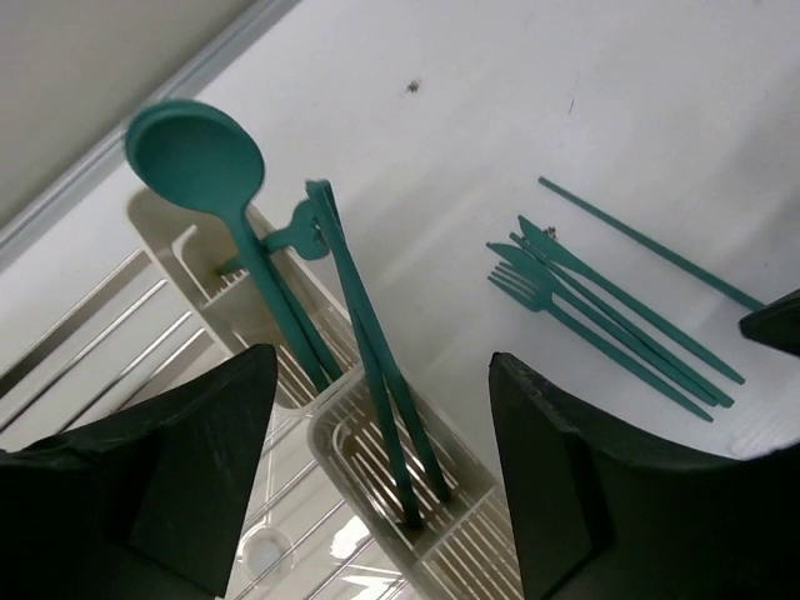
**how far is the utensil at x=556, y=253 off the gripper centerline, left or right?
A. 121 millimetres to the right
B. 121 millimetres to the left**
A. 121 millimetres to the right

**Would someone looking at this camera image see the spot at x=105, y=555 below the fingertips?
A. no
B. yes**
B. yes

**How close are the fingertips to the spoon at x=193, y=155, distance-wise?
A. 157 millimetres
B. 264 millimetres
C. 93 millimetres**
C. 93 millimetres

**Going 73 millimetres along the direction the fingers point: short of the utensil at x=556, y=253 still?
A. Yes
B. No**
A. Yes

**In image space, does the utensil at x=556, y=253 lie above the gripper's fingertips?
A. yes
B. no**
A. yes

